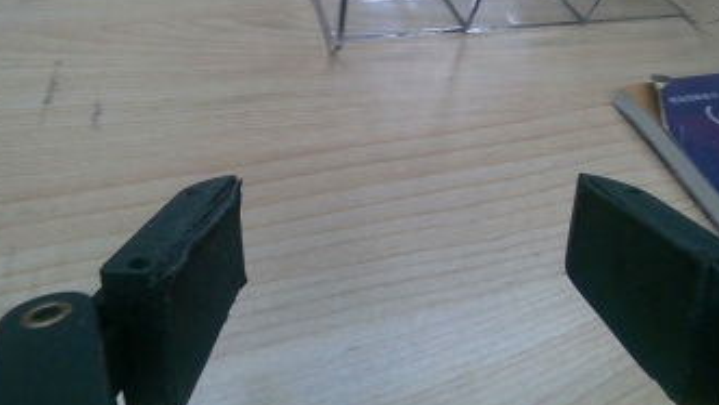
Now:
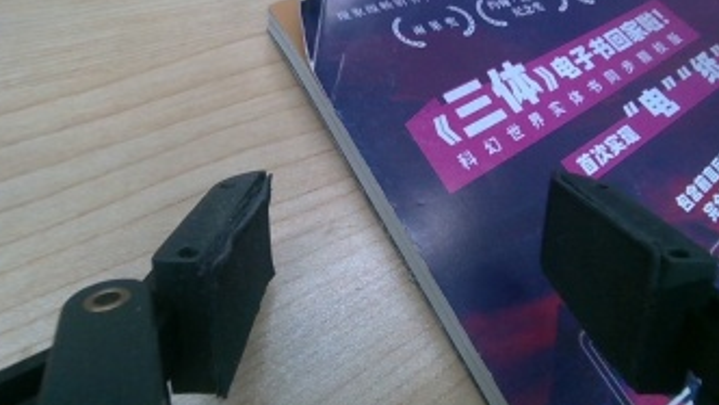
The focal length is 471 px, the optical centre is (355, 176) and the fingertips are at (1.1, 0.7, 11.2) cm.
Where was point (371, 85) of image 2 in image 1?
[704, 145]
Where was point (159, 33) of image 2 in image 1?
[546, 94]
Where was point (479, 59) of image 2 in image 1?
out of view
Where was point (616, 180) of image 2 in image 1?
out of view
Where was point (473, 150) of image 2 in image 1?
out of view
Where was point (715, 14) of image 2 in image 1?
out of view
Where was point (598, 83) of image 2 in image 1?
out of view
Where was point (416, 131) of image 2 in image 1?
out of view
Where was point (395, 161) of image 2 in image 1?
out of view
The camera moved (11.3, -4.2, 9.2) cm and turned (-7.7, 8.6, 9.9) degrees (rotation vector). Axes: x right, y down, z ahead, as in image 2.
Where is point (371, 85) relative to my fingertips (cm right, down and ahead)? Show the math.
In image 1: (704, 145)
Lens distortion: small
Without the rotation = (704, 145) rotated by (7.7, -8.6, -9.9) degrees = (597, 36)
Shift in x = 597 - 371 = 226 px
Pixels from centre = 597 - 355 = 242 px
Depth = (focal length · move right - pixels from centre · move ahead) / shift = (471 · 11.3 - 242 · 9.2) / 226 = (5322.3 - 2226.4) / 226 = 3095.9 / 226 = 13.7 cm
Right of the camera = (x - centre x) · depth / focal length = (371 - 355) · 13.7 / 471 = 0.5 cm
Down from the camera = (y - centre y) · depth / focal length = (85 - 176) · 13.7 / 471 = -2.6 cm
From the fingertips = (right, down, depth) - fingertips = (0.5, -2.6, 13.7) - (1.1, 0.7, 11.2) = (-0.6, -3.3, 2.5) cm
If I closed now, would that point be between the fingertips? no
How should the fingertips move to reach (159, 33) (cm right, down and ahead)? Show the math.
In image 1: (546, 94)
Lens distortion: small
Without the rotation = (546, 94) rotated by (7.7, -8.6, -9.9) degrees = (452, 7)
Shift in x = 452 - 159 = 293 px
Pixels from centre = 452 - 355 = 97 px
Depth = (focal length · move right - pixels from centre · move ahead) / shift = (471 · 11.3 - 97 · 9.2) / 293 = (5322.3 - 892.4) / 293 = 4429.9 / 293 = 15.1 cm
Right of the camera = (x - centre x) · depth / focal length = (159 - 355) · 15.1 / 471 = -6.3 cm
Down from the camera = (y - centre y) · depth / focal length = (33 - 176) · 15.1 / 471 = -4.6 cm
From the fingertips = (right, down, depth) - fingertips = (-6.3, -4.6, 15.1) - (1.1, 0.7, 11.2) = (-7.4, -5.3, 3.9) cm
If I closed now, would that point be between the fingertips? no
